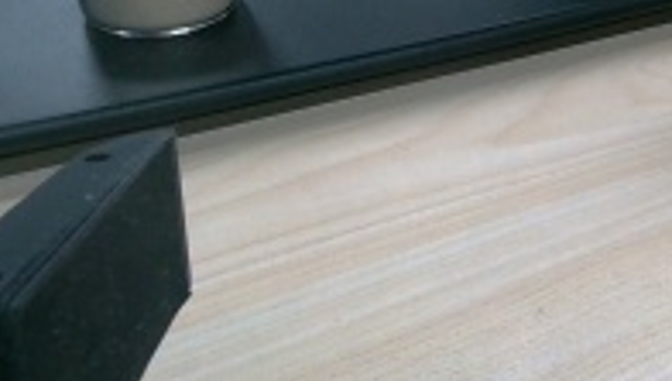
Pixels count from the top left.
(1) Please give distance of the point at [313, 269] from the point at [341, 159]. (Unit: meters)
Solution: 0.05
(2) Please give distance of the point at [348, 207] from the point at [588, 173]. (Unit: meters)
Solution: 0.07
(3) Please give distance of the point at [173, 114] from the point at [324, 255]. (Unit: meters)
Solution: 0.07
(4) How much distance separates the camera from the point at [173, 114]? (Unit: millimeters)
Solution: 228
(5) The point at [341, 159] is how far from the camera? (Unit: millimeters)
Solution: 224
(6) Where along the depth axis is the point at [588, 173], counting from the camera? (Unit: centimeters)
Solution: 21
